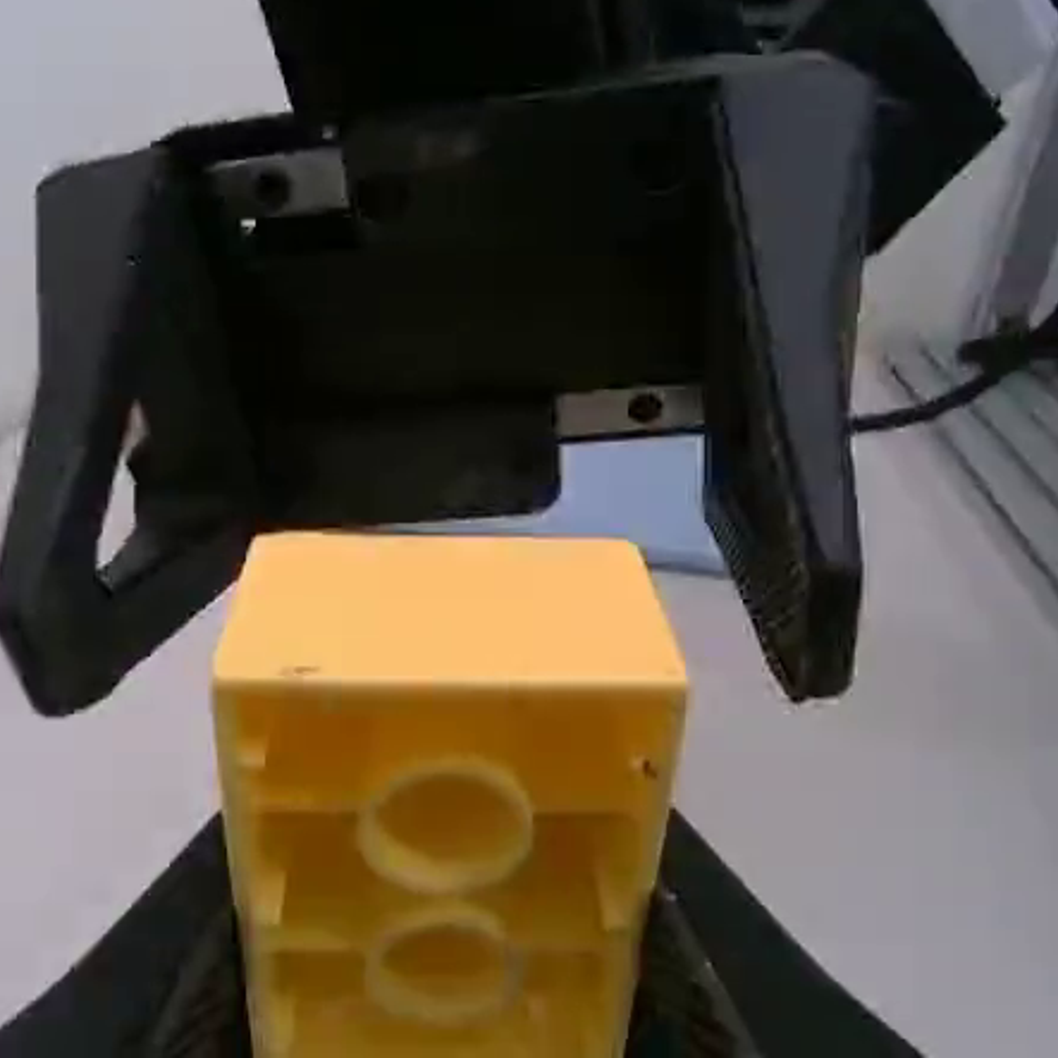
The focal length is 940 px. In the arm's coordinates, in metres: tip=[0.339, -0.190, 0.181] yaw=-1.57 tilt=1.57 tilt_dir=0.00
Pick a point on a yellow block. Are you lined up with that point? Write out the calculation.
Yellow block: pixel (447, 724)
Where the gripper would land if it went straight down: (443, 832)
Offset right in the image: about 0.000 m
Offset up in the image: about -0.018 m (as if seen from straight overhead; perspective puts the point's pixel above the landing spot)
Image right, in the arm's axes = (cos(yaw), sin(yaw)) = (cos(-1.57), sin(-1.57)) = (0.001, -1.000)
Image up, in the arm's axes = (-sin(yaw), cos(yaw)) = (1.000, 0.001)
Move = offset right * image right + offset up * image up = 0.000 * (0.001, -1.000) + (-0.018) * (1.000, 0.001) = (-0.018, 0.000) m
New position = tip + move = (0.339, -0.190) + (-0.018, 0.000) = (0.321, -0.190) m
Length of the move = sqrt((-0.018)^2 + 0.000^2) = 0.018 m
Lined up (within 0.02 m)? 0.018 < 0.02, so yes
